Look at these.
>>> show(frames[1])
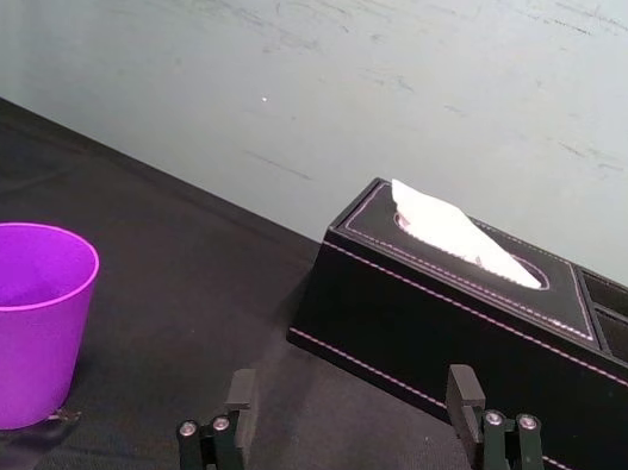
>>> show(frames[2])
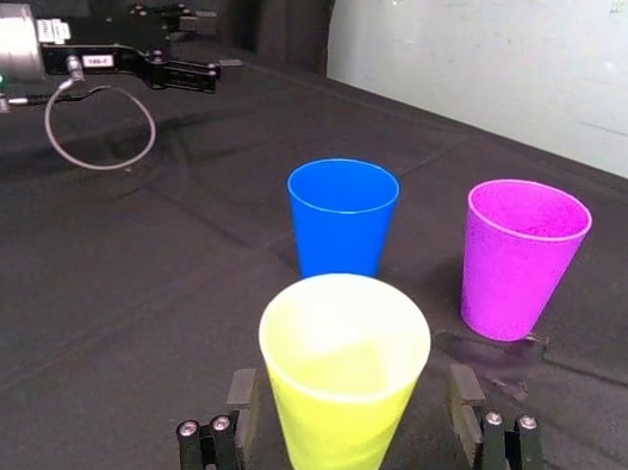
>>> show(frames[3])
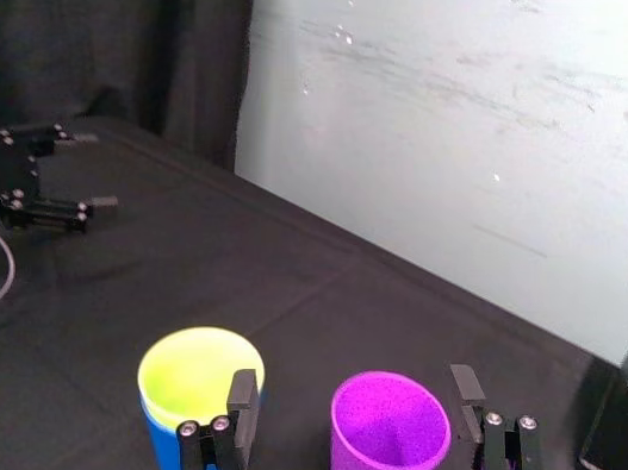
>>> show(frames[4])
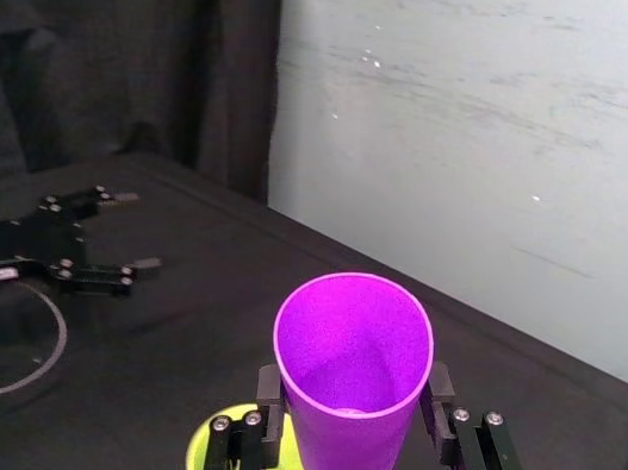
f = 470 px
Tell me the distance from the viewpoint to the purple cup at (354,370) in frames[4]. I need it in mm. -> 208mm
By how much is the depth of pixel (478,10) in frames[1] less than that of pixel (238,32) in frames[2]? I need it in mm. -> 336mm
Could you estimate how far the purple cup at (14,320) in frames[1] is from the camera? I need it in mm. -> 180mm
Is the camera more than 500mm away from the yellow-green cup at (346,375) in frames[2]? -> No
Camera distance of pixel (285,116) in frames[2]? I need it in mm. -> 572mm
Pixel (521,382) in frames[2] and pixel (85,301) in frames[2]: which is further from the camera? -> Pixel (85,301) in frames[2]
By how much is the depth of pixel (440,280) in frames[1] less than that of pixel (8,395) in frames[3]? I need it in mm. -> 50mm
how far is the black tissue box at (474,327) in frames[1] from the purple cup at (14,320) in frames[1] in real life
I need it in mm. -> 232mm
